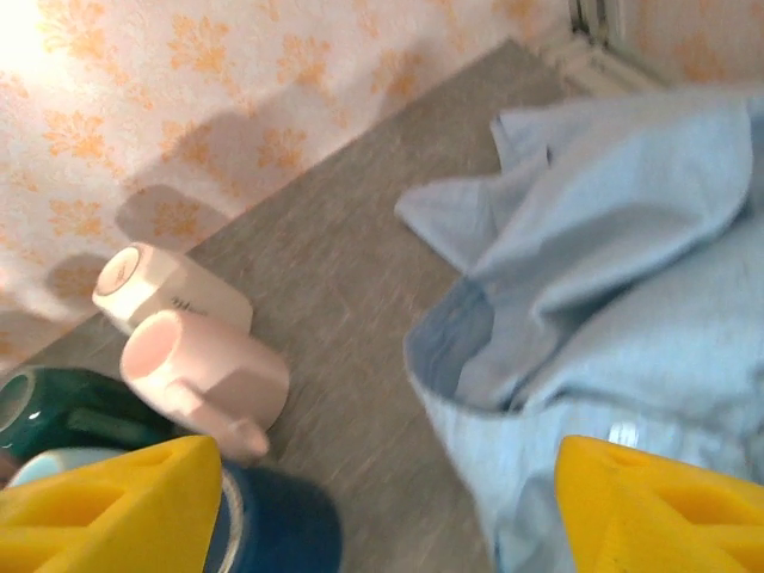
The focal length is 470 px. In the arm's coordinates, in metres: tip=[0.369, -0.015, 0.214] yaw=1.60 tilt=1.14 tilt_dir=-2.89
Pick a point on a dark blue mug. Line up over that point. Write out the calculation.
Dark blue mug: pixel (281, 531)
Spot straight below the gripper: (539, 549)
Error right in the image ≈ -0.132 m
Error up in the image ≈ 0.014 m
Image right, in the arm's axes = (cos(yaw), sin(yaw)) = (cos(1.60), sin(1.60)) = (-0.029, 1.000)
Image up, in the arm's axes = (-sin(yaw), cos(yaw)) = (-1.000, -0.029)
Move = error right * image right + error up * image up = -0.132 * (-0.029, 1.000) + 0.014 * (-1.000, -0.029) = (-0.010, -0.132) m
Target = tip + move = (0.369, -0.015) + (-0.010, -0.132) = (0.359, -0.147) m
Distance to move = sqrt((-0.010)^2 + (-0.132)^2) = 0.132 m
Already lined up (within 0.02 m)? 0.132 >= 0.02, so no
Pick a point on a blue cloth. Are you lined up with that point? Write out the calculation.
Blue cloth: pixel (621, 275)
Spot straight below the gripper: (539, 549)
Error right in the image ≈ 0.063 m
Error up in the image ≈ 0.092 m
Image right, in the arm's axes = (cos(yaw), sin(yaw)) = (cos(1.60), sin(1.60)) = (-0.029, 1.000)
Image up, in the arm's axes = (-sin(yaw), cos(yaw)) = (-1.000, -0.029)
Move = error right * image right + error up * image up = 0.063 * (-0.029, 1.000) + 0.092 * (-1.000, -0.029) = (-0.094, 0.060) m
Target = tip + move = (0.369, -0.015) + (-0.094, 0.060) = (0.275, 0.045) m
Distance to move = sqrt((-0.094)^2 + 0.060^2) = 0.112 m
Lined up (within 0.02 m)? 0.112 >= 0.02, so no
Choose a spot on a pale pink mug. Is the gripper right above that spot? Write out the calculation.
Pale pink mug: pixel (203, 376)
Spot straight below the gripper: (539, 549)
Error right in the image ≈ -0.190 m
Error up in the image ≈ 0.105 m
Image right, in the arm's axes = (cos(yaw), sin(yaw)) = (cos(1.60), sin(1.60)) = (-0.029, 1.000)
Image up, in the arm's axes = (-sin(yaw), cos(yaw)) = (-1.000, -0.029)
Move = error right * image right + error up * image up = -0.190 * (-0.029, 1.000) + 0.105 * (-1.000, -0.029) = (-0.099, -0.193) m
Target = tip + move = (0.369, -0.015) + (-0.099, -0.193) = (0.270, -0.208) m
Distance to move = sqrt((-0.099)^2 + (-0.193)^2) = 0.217 m
Lined up (within 0.02 m)? 0.217 >= 0.02, so no
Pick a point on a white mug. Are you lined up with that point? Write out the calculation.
White mug: pixel (167, 293)
Spot straight below the gripper: (539, 549)
Error right in the image ≈ -0.238 m
Error up in the image ≈ 0.179 m
Image right, in the arm's axes = (cos(yaw), sin(yaw)) = (cos(1.60), sin(1.60)) = (-0.029, 1.000)
Image up, in the arm's axes = (-sin(yaw), cos(yaw)) = (-1.000, -0.029)
Move = error right * image right + error up * image up = -0.238 * (-0.029, 1.000) + 0.179 * (-1.000, -0.029) = (-0.172, -0.243) m
Target = tip + move = (0.369, -0.015) + (-0.172, -0.243) = (0.197, -0.258) m
Distance to move = sqrt((-0.172)^2 + (-0.243)^2) = 0.298 m
Lined up (within 0.02 m)? 0.298 >= 0.02, so no
